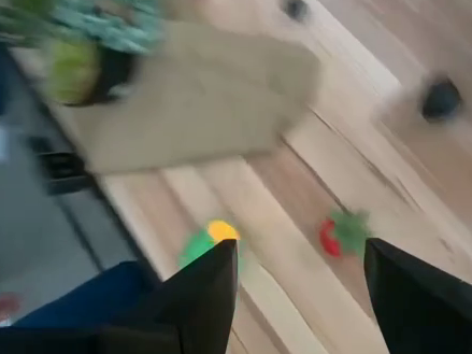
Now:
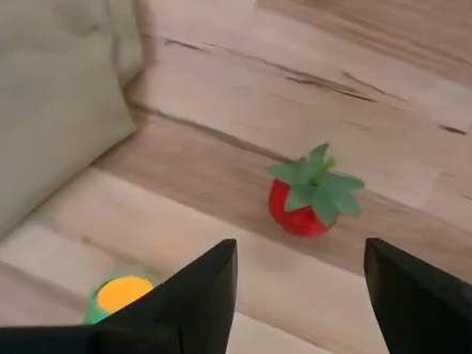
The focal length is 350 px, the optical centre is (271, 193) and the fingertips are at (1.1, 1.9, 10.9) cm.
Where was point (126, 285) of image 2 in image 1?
[223, 227]
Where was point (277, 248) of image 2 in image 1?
[315, 254]
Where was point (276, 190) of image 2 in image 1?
[326, 223]
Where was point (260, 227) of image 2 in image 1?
[311, 237]
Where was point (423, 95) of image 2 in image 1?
[433, 212]
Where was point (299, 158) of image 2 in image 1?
[351, 212]
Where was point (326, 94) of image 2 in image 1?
[384, 186]
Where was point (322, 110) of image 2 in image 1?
[377, 193]
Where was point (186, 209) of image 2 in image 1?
[277, 205]
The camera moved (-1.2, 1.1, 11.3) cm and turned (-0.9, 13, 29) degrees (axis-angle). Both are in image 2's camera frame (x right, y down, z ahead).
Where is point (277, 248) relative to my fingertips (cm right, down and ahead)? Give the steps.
Match in image 1: (315, 254)
Lens distortion: small
Corrected for the turn = (315, 254) rotated by (0.9, -13, -29) degrees = (261, 239)
Parallax in x = 261 - 277 = -16 px
Pixels from centre = 261 - 271 = -10 px
Depth = (focal length * move right - pixels from centre * move ahead) / parallax = (350 * (-1.2) - (-10) * 11.3) / (-16) = (-420 - (-113)) / (-16) = -307 / (-16) = 19.2 cm
Right of the camera = (x - centre x) * depth / focal length = (277 - 271) * 19.2 / 350 = 0.3 cm
Down from the camera = (y - centre y) * depth / focal length = (248 - 193) * 19.2 / 350 = 3.0 cm
From the fingertips = (right, down, depth) - fingertips = (0.3, 3.0, 19.2) - (1.1, 1.9, 10.9) = (-0.8, 1.1, 8.3) cm
Between the fingers? no
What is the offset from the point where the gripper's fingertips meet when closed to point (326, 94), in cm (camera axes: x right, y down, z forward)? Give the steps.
Match in image 1: (384, 186)
Lens distortion: small
Corrected for the turn = (384, 186) rotated by (0.9, -13, -29) degrees = (286, 149)
Parallax in y = 149 - 94 = 55 px
Pixels from centre = 149 - 193 = -44 px
Depth = (focal length * move down - pixels from centre * move ahead) / parallax = (350 * 1.1 - (-44) * 11.3) / 55 = (385 - (-497.2)) / 55 = 882.2 / 55 = 16.0 cm
Right of the camera = (x - centre x) * depth / focal length = (326 - 271) * 16.0 / 350 = 2.5 cm
Down from the camera = (y - centre y) * depth / focal length = (94 - 193) * 16.0 / 350 = -4.5 cm
From the fingertips = (right, down, depth) - fingertips = (2.5, -4.5, 16.0) - (1.1, 1.9, 10.9) = (1.4, -6.4, 5.1) cm
Between the fingers? no
